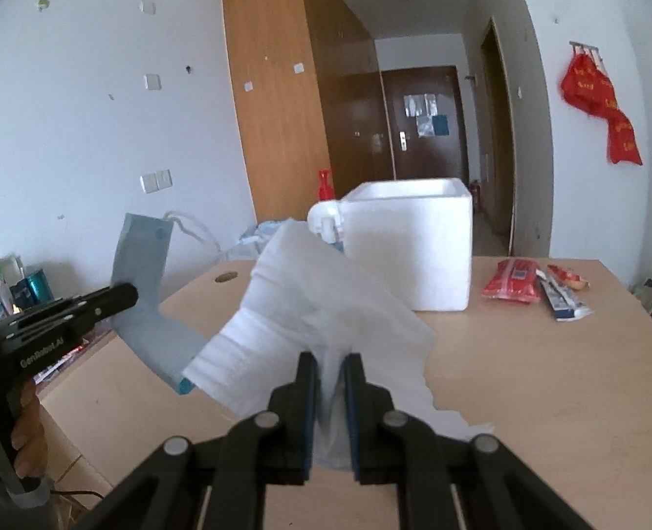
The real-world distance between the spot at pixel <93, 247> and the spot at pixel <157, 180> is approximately 0.5 metres.
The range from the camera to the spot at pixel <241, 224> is 1.9 metres.
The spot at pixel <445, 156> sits 3.6 metres from the camera.
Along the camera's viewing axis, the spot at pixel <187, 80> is 1.3 metres out.
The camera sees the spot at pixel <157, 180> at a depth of 1.2 metres.
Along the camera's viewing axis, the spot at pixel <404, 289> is 0.4 metres out.
